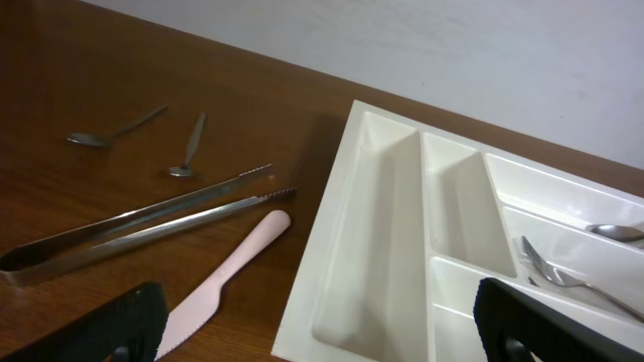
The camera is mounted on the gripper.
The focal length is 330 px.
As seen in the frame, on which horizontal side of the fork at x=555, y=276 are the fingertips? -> left
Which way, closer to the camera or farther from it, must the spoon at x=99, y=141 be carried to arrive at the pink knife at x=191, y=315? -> closer
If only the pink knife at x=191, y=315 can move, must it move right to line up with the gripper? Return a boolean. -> true
